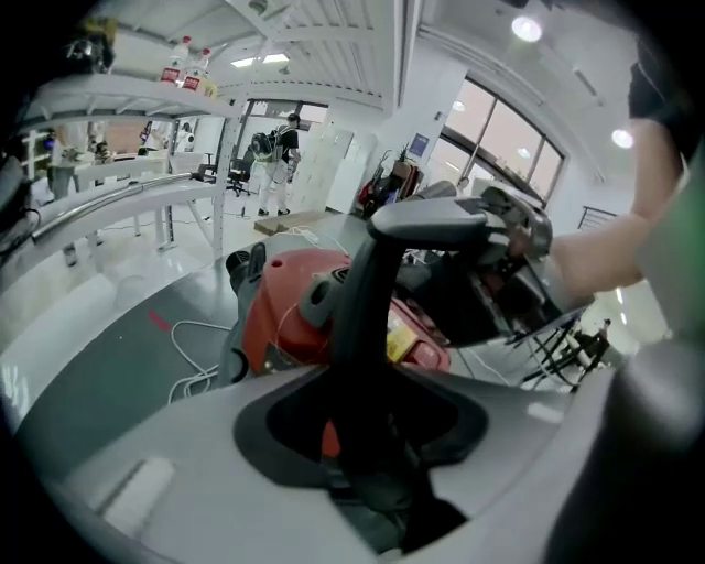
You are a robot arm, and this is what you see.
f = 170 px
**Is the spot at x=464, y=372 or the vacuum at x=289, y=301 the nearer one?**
the vacuum at x=289, y=301

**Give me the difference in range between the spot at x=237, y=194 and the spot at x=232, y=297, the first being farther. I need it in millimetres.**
2256mm

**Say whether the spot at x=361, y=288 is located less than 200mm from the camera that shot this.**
yes

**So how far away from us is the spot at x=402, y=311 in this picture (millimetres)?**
212mm

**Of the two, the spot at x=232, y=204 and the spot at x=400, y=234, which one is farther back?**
the spot at x=232, y=204

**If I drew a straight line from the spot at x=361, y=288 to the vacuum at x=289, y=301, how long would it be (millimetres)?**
82mm

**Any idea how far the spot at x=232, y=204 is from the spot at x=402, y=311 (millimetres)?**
3438mm

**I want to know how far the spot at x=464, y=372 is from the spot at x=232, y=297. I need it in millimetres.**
1191mm

